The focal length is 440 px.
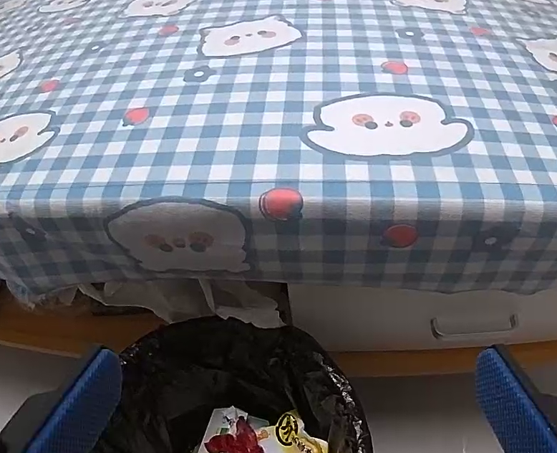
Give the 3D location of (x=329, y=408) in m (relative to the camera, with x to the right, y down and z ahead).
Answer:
(0.051, 0.184, 0.420)

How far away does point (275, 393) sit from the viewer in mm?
501

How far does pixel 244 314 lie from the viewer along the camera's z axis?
0.422 m

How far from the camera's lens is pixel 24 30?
52.8 centimetres

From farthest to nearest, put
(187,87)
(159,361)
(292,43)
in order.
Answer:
(159,361) → (292,43) → (187,87)

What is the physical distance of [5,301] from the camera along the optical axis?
0.588 m

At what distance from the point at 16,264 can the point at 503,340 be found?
539 mm

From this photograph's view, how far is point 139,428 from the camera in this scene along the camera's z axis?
0.451m

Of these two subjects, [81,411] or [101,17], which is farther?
[101,17]

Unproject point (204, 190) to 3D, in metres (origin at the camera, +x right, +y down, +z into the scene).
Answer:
(-0.048, -0.023, 0.283)

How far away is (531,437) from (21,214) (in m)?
0.339

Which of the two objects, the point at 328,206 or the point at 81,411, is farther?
the point at 328,206

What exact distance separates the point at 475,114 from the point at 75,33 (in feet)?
1.565

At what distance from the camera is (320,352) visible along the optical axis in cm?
41.7

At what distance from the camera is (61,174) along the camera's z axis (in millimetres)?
307

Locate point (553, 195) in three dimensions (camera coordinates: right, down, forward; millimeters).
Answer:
(188, -22, 261)

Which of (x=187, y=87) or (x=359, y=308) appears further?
(x=359, y=308)

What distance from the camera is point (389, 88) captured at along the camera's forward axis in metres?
0.345

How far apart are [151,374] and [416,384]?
16.31 inches

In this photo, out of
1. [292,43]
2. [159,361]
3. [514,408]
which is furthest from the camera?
[159,361]

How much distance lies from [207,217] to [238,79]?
5.78 inches

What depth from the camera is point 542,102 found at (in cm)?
33.0

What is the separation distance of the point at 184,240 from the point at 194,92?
0.135 m
